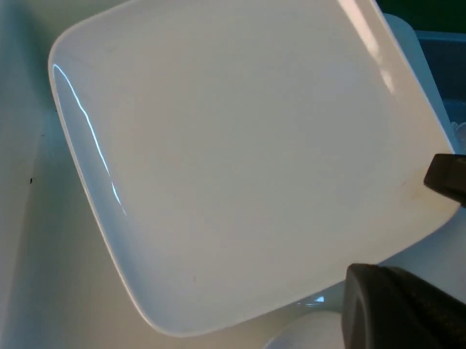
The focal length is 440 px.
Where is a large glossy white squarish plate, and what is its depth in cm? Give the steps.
Position in the image: (241, 169)
Edges: (89, 201), (412, 69)
Span in pixels = sqrt((412 - 89)^2 + (201 - 69)^2) = 349 px
Real span: about 24.2 cm
Depth = focal length * real span / span in pixels = 440 * 24.2 / 349 = 30.5 cm
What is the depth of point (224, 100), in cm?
32.2
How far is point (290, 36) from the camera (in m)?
0.33
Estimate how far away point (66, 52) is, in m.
0.32
